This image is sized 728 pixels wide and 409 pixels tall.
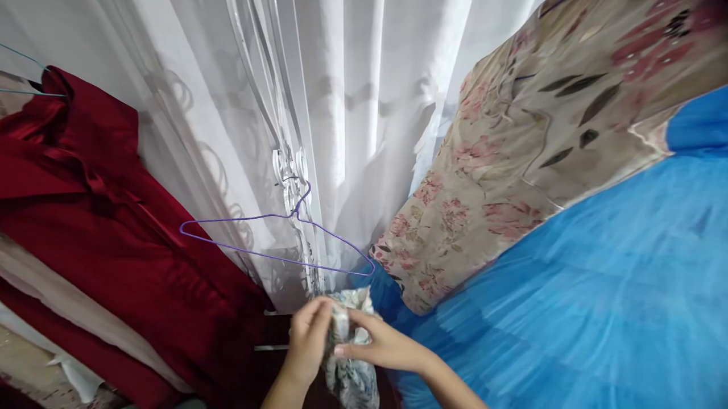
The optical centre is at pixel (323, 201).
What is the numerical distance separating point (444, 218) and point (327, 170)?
0.376 m

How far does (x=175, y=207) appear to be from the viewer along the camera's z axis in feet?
1.769

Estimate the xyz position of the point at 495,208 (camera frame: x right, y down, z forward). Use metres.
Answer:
(0.331, 0.019, 0.343)

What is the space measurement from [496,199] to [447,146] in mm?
229

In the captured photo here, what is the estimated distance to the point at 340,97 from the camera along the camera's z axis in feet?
1.481

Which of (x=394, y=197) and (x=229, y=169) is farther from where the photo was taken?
(x=394, y=197)

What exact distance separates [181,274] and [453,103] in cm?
107.5

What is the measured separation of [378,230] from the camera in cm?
77.9

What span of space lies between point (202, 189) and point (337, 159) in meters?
0.494

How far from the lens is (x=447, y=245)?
0.452 metres

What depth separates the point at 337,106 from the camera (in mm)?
461

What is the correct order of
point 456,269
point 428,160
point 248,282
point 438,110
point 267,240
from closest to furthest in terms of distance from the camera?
point 456,269, point 438,110, point 428,160, point 267,240, point 248,282

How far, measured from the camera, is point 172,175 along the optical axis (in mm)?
651

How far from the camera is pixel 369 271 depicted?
0.820 m

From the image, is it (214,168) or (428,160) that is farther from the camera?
(428,160)

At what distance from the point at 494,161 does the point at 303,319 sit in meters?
0.519

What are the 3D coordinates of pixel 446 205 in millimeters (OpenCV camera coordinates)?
(333, 17, 479)

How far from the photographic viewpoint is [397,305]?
26.06 inches

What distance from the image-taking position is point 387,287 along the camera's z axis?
72.0cm

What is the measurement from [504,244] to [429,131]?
1.441 ft

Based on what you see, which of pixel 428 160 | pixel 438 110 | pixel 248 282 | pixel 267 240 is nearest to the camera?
pixel 438 110

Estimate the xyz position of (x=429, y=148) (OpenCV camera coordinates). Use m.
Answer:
(0.353, -0.228, 0.589)

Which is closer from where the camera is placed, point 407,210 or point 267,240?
point 407,210
